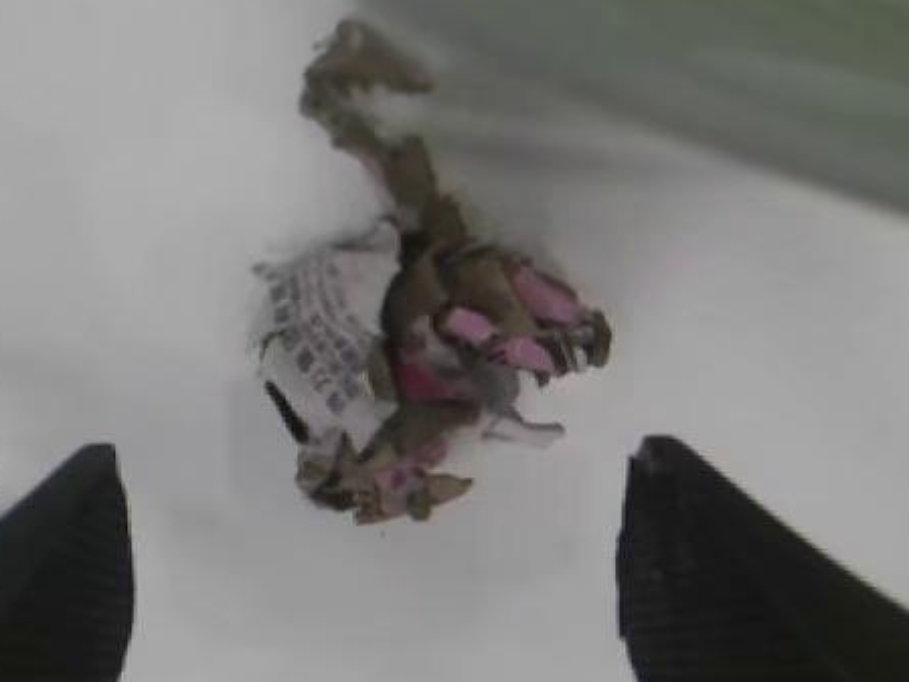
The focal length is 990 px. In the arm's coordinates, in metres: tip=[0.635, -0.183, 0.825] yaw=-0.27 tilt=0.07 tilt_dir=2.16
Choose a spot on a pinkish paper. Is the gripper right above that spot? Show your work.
Pinkish paper: pixel (426, 349)
Going straight down, the gripper lands at: (371, 430)
Gap right in the picture ≈ 0.007 m
Gap up in the picture ≈ 0.009 m
Picture right, in the arm's axes = (cos(yaw), sin(yaw)) = (cos(-0.27), sin(-0.27)) = (0.964, -0.267)
Picture up, in the arm's axes = (-sin(yaw), cos(yaw)) = (0.267, 0.964)
Move = gap right × picture right + gap up × picture up = 0.007 × (0.964, -0.267) + 0.009 × (0.267, 0.964) = (0.009, 0.007) m
New position = tip + move = (0.635, -0.183) + (0.009, 0.007) = (0.644, -0.176) m
Distance to move = √(0.009² + 0.007²) = 0.011 m
Lined up (within 0.02 m)? 0.011 < 0.02, so yes
